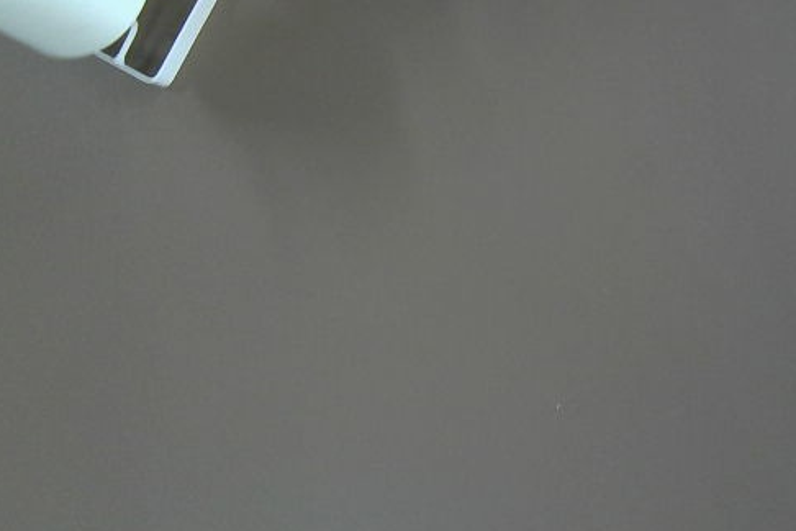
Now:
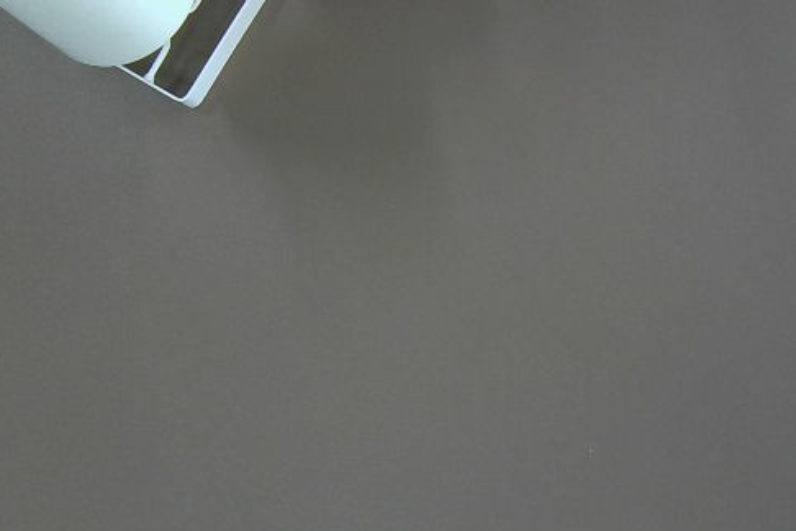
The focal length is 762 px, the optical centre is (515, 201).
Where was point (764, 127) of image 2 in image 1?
[719, 95]
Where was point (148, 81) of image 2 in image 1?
[118, 62]
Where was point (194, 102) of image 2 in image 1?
[165, 80]
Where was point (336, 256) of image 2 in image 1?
[307, 229]
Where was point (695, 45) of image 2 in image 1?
[651, 14]
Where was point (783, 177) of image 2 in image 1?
[737, 145]
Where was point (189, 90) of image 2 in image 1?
[159, 70]
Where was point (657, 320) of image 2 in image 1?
[614, 286]
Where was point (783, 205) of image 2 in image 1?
[737, 173]
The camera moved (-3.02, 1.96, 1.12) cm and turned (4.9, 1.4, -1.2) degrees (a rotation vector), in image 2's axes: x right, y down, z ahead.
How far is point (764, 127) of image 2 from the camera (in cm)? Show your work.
In image 1: (719, 95)
Lens distortion: small
Corrected for the turn = (719, 95) rotated by (-4.9, -1.4, 1.2) degrees = (699, 165)
Parallax in x = 699 - 764 = -65 px
Pixels from centre = 699 - 515 = 184 px
Depth = (focal length * move right - pixels from centre * move ahead) / parallax = (762 * (-3.02) - 184 * 1.12) / (-65) = (-2301.24 - 206.08) / (-65) = -2507.32 / (-65) = 38.6 cm
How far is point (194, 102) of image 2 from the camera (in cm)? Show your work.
In image 1: (165, 80)
Lens distortion: small
Corrected for the turn = (165, 80) rotated by (-4.9, -1.4, 1.2) degrees = (148, 138)
Parallax in x = 148 - 194 = -46 px
Pixels from centre = 148 - 515 = -367 px
Depth = (focal length * move right - pixels from centre * move ahead) / parallax = (762 * (-3.02) - (-367) * 1.12) / (-46) = (-2301.24 - (-411.04)) / (-46) = -1890.2 / (-46) = 41.1 cm
